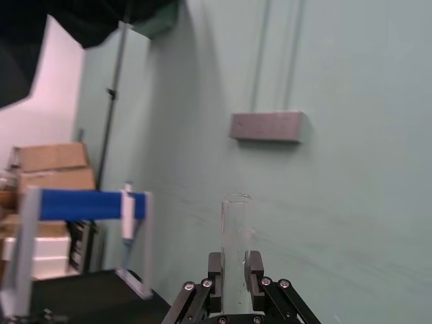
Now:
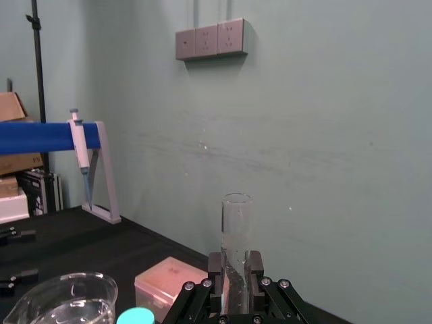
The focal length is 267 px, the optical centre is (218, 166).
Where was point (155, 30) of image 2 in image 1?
[214, 108]
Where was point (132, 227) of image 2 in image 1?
[161, 307]
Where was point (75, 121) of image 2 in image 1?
[127, 193]
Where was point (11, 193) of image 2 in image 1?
[57, 234]
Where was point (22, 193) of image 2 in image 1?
[66, 235]
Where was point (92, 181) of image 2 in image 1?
[131, 248]
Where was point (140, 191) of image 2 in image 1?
[174, 257]
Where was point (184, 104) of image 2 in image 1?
[232, 180]
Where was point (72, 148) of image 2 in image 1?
[119, 217]
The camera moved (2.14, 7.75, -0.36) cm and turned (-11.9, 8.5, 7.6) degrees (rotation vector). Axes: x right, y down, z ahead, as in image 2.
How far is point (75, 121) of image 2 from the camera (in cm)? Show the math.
Same point in image 1: (127, 193)
Lens distortion: small
Corrected for the turn = (127, 193) rotated by (11.9, -8.5, -7.6) degrees = (82, 153)
Disparity in y = 153 - 121 = 32 px
Pixels from centre = 153 - 166 = -13 px
Depth = (focal length * move down - pixels from centre * move ahead) / disparity = (267 * 7.75 - (-13) * (-0.36)) / 32 = (2069.25 - 4.68) / 32 = 2064.57 / 32 = 64.5 cm
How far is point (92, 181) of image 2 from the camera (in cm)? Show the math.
Same point in image 1: (131, 248)
Lens distortion: small
Corrected for the turn = (131, 248) rotated by (11.9, -8.5, -7.6) degrees = (98, 207)
Disparity in y = 207 - 181 = 26 px
Pixels from centre = 207 - 166 = 41 px
Depth = (focal length * move down - pixels from centre * move ahead) / disparity = (267 * 7.75 - 41 * (-0.36)) / 26 = (2069.25 - (-14.76)) / 26 = 2084.01 / 26 = 80.2 cm
